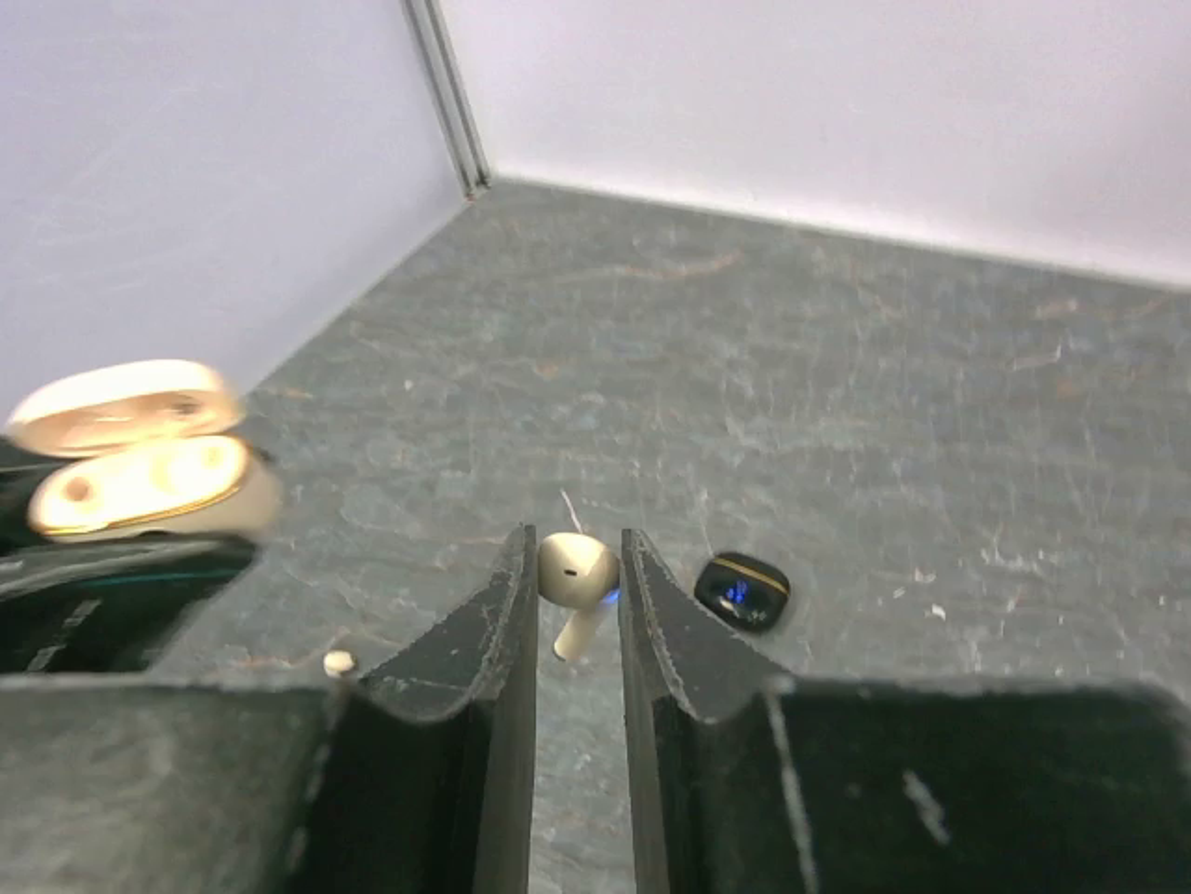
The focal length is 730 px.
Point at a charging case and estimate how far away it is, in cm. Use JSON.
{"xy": [142, 423], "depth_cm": 18.1}
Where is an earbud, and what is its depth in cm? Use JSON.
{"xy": [577, 567], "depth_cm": 14.6}
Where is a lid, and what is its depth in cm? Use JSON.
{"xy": [101, 410], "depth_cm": 17.5}
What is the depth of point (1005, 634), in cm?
40.0
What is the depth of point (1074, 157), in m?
0.562
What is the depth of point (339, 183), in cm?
77.9
